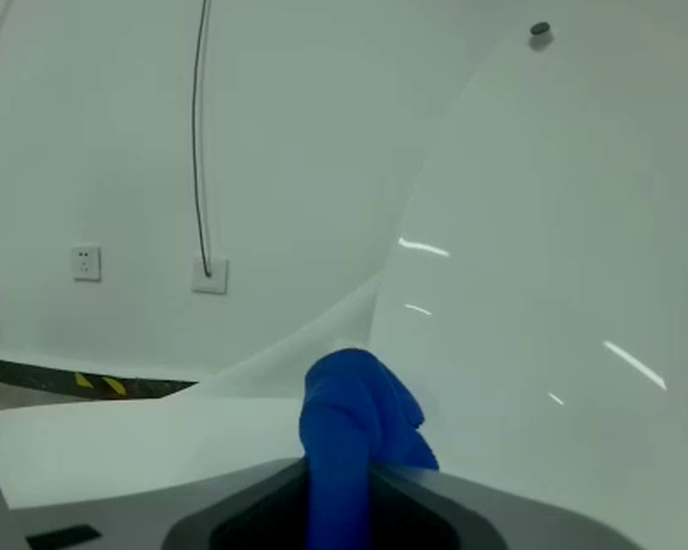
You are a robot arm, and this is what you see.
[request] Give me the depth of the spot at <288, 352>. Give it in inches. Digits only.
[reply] 7.1
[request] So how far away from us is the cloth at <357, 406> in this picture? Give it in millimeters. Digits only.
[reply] 96
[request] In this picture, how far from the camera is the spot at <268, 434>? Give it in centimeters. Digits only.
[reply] 12.1
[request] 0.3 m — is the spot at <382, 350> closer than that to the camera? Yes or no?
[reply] Yes
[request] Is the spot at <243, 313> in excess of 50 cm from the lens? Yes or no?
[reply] Yes
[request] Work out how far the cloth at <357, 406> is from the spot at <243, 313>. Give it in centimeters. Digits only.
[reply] 61.2
